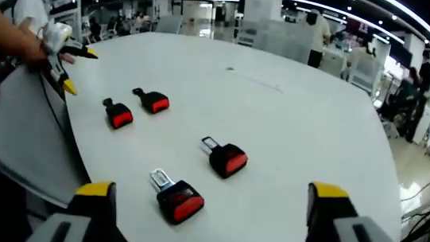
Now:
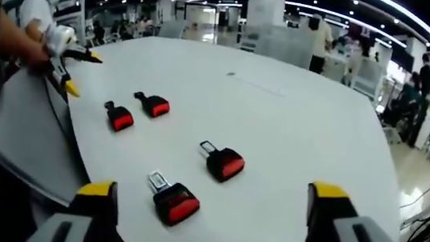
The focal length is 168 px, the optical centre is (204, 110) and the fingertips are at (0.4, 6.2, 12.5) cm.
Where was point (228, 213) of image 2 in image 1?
[232, 210]
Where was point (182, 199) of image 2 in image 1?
[186, 197]
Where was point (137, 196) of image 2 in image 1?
[139, 195]
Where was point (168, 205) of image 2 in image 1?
[172, 203]
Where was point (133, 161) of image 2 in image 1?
[135, 158]
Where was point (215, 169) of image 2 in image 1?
[218, 166]
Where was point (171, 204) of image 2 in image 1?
[175, 202]
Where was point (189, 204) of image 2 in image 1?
[193, 202]
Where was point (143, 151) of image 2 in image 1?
[145, 148]
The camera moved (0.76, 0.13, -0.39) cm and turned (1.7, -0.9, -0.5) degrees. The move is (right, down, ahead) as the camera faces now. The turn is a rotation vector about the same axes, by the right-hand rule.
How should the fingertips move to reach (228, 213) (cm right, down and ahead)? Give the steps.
Match in image 1: (232, 210)
Lens distortion: too large to triangulate
Estimated depth ≈ 20.1 cm
Right of the camera ≈ 3.3 cm
Down from the camera ≈ 14.3 cm
Offset = (right, down, depth) − fingertips = (3.3, 14.3, 20.1) − (0.4, 6.2, 12.5) = (2.9, 8.1, 7.6) cm
Is that point where the fingertips would close? no
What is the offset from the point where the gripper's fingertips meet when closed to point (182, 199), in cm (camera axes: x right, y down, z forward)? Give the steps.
Match in image 1: (186, 197)
Lens distortion: too large to triangulate
Estimated depth ≈ 19.1 cm
Right of the camera ≈ -2.8 cm
Down from the camera ≈ 11.2 cm
Offset = (right, down, depth) − fingertips = (-2.8, 11.2, 19.1) − (0.4, 6.2, 12.5) = (-3.2, 5.0, 6.6) cm
Is that point where the fingertips would close? no
